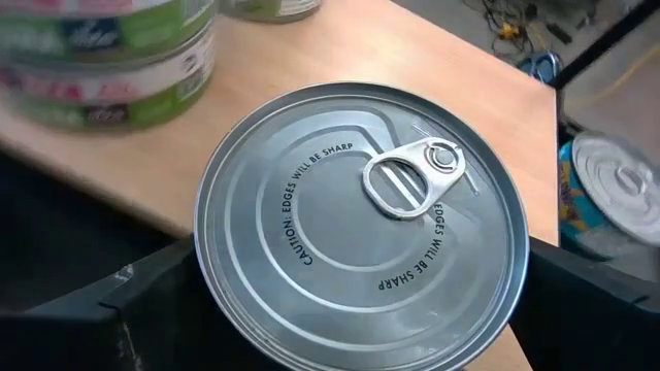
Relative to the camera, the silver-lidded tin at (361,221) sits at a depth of 8.7 centimeters.
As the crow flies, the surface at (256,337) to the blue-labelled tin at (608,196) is 24.4 centimeters.
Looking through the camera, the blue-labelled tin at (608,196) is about 21.4 centimeters away.
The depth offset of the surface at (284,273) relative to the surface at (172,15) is -2.2 centimeters.
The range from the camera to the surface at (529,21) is 216.7 centimeters.
